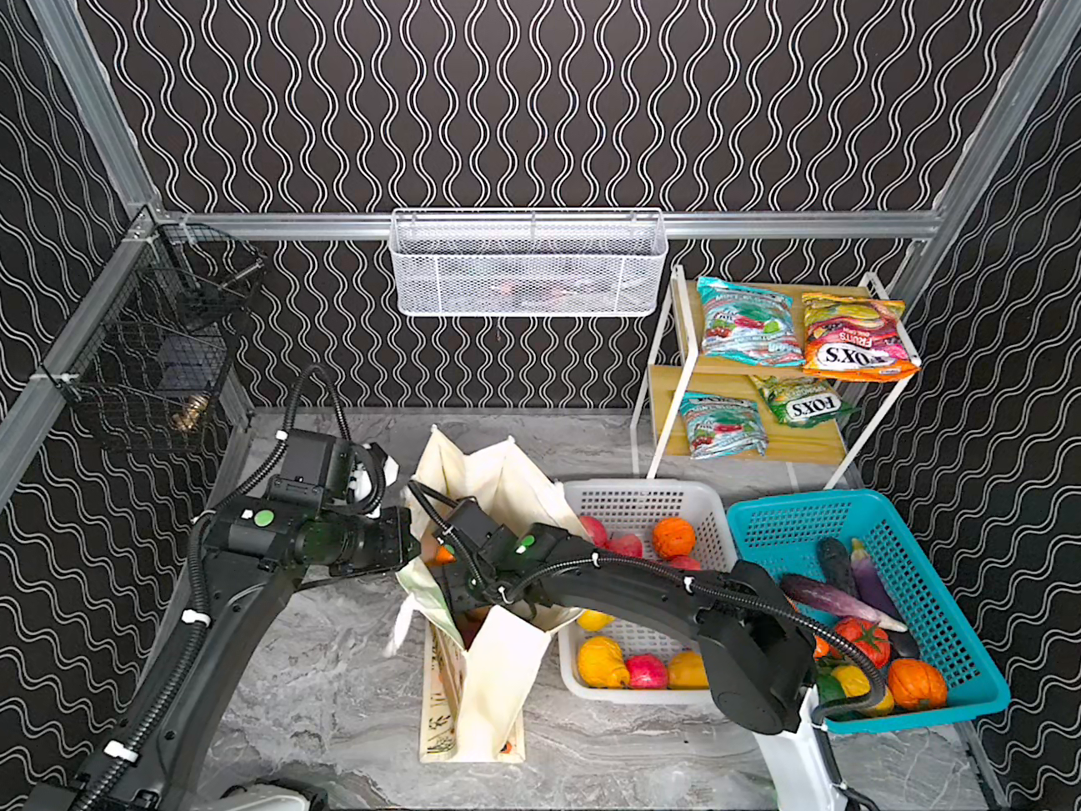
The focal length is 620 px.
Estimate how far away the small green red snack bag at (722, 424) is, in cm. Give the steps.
Endpoints: (685, 426), (760, 421)
Physical size ≈ 11.3 cm
Size in the image = √((760 - 685)² + (426 - 421)²) = 75 px
Depth = focal length · physical size / size in the image = 620 · 11.3 / 75 = 93.4 cm
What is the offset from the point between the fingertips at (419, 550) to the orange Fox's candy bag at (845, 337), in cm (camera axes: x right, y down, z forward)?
54.5, -27.0, 4.8
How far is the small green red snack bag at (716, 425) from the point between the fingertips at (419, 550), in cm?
48.6
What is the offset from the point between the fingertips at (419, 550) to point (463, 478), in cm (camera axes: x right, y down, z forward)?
4.8, -8.7, 7.9
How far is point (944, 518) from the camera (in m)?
0.948
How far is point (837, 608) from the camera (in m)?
0.920
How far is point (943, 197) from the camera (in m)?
0.923
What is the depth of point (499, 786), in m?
0.812
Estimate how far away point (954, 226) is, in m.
0.931
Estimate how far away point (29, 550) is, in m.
0.711
